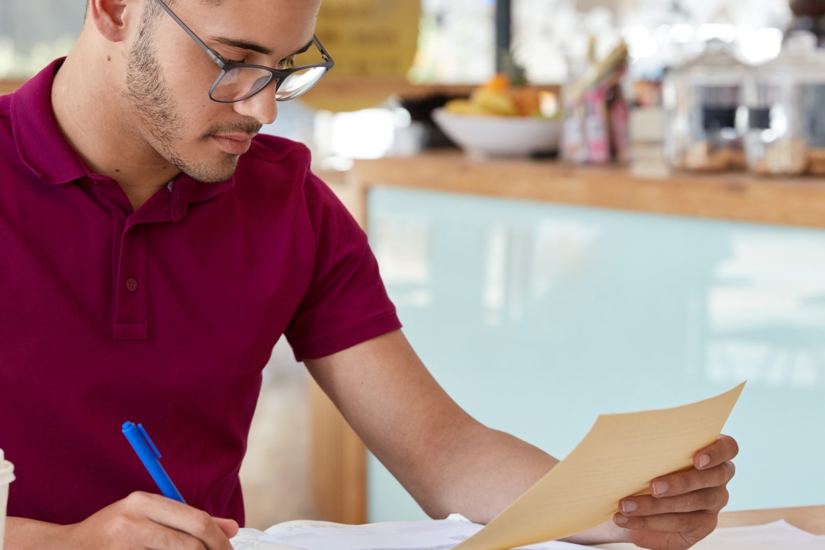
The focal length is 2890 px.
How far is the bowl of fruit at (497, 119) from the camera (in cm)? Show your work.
Edge pixels: (433, 119), (559, 119)
Physical size ~ 21.8 cm
Size in the image = 559 - 433 = 126 px
Distance from the camera = focal length * physical size / size in the image = 2890 * 21.8 / 126 = 500.0 cm
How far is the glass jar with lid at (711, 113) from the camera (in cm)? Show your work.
Edge pixels: (714, 38), (709, 171)
Physical size ~ 18.6 cm
Size in the image = sqrt((714 - 709)**2 + (171 - 38)**2) = 133 px
Distance from the camera = focal length * physical size / size in the image = 2890 * 18.6 / 133 = 404.2 cm
